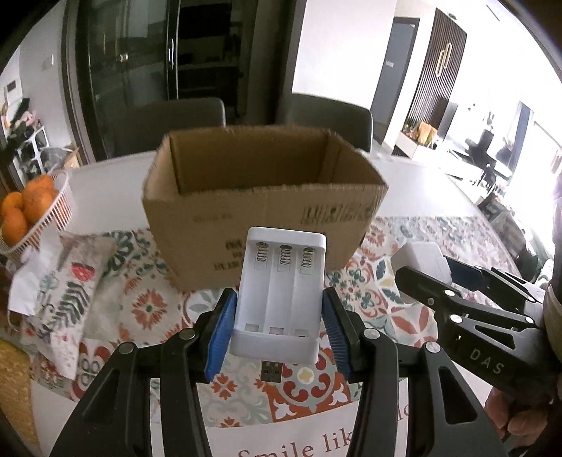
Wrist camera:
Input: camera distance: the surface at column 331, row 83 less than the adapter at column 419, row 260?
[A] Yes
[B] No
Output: B
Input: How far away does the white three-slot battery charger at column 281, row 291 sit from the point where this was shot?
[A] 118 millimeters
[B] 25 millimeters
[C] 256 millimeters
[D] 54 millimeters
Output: A
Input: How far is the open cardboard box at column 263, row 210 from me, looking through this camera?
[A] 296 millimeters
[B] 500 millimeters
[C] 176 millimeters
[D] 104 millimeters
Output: C
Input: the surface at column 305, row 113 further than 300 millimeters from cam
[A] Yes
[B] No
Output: A
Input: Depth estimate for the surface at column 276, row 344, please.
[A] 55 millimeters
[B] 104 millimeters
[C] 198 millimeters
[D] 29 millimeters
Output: B
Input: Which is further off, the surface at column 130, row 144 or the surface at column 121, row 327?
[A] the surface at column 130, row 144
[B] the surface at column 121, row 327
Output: A
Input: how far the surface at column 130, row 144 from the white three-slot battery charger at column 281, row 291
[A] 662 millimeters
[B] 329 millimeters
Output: A
